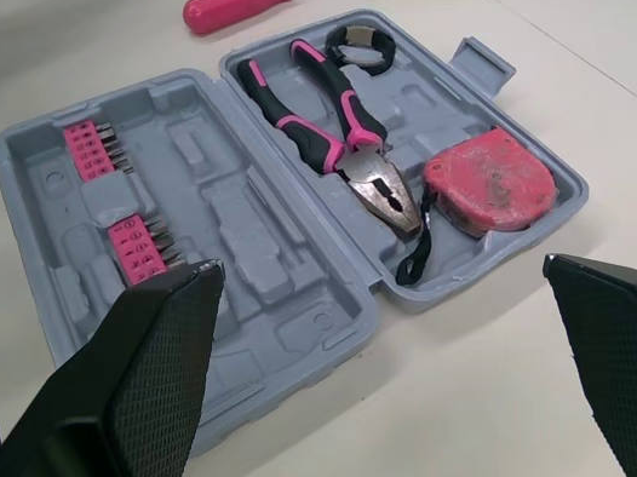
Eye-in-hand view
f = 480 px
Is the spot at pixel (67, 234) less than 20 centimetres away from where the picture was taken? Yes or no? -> No.
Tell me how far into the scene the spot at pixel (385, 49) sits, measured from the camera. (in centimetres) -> 31.1
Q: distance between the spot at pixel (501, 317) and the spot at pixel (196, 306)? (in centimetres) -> 18.2
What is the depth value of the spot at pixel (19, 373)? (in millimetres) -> 208
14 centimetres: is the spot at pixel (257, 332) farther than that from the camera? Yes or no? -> Yes.
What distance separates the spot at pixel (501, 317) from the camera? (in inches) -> 9.0
